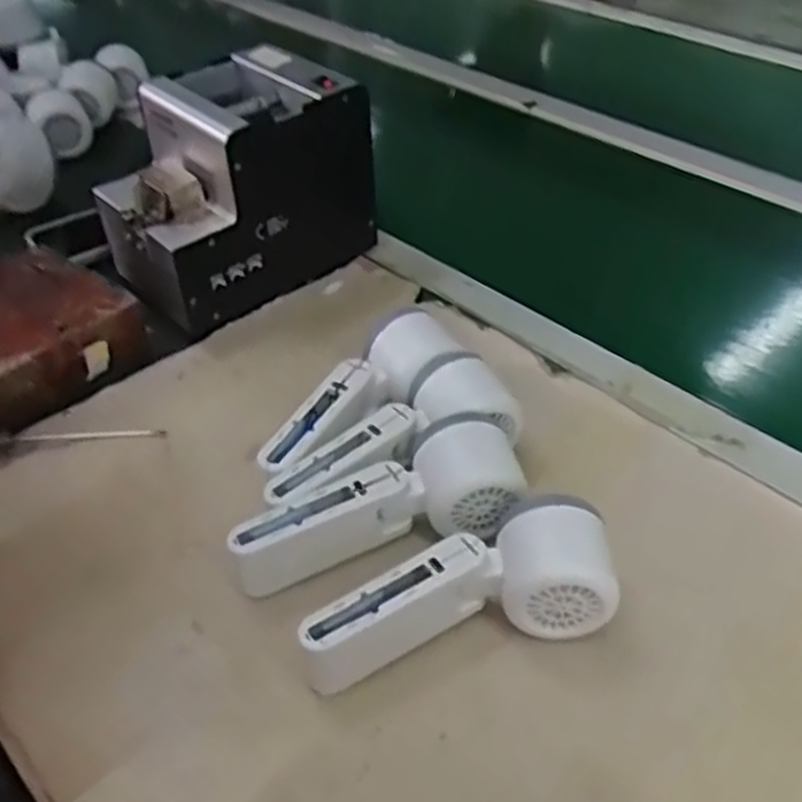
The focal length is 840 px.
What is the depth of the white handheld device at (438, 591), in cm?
43.5
